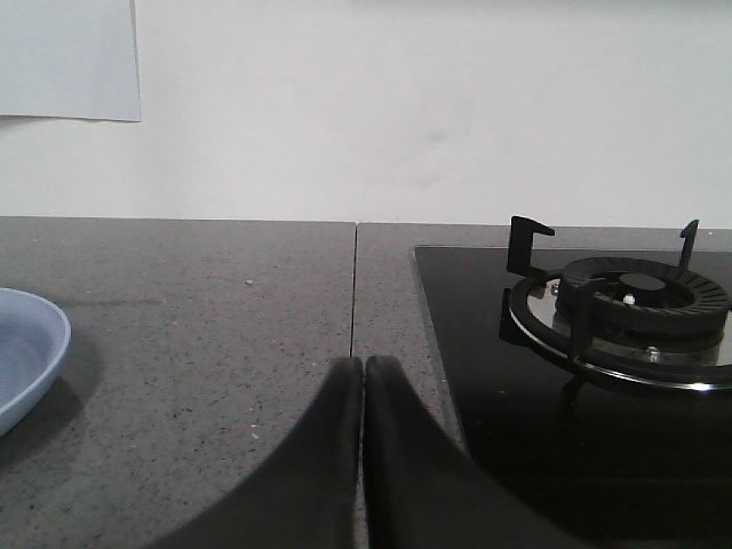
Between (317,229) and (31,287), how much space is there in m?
0.278

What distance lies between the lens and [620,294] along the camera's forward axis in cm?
40.3

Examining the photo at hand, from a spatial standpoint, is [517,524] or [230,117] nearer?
[517,524]

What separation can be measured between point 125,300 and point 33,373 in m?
0.120

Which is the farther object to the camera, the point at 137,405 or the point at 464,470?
the point at 137,405

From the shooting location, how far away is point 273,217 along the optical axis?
665 millimetres

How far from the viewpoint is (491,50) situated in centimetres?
60.3

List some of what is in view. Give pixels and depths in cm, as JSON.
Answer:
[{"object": "round burner", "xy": [634, 299], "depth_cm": 39.3}]

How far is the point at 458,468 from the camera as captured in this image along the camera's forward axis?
0.076 m

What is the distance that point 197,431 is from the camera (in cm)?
29.2

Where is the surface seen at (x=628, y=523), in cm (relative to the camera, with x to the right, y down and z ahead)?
(10.8, 11.2, 23.8)

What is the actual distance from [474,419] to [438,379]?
4.6 centimetres

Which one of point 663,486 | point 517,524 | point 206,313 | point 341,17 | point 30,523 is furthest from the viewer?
point 341,17

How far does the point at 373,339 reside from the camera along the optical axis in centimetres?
39.1

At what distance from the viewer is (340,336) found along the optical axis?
1.294 ft

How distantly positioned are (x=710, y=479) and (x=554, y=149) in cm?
43.7

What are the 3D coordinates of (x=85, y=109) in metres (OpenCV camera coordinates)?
(-0.309, -0.160, 0.623)

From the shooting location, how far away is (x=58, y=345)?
33.4cm
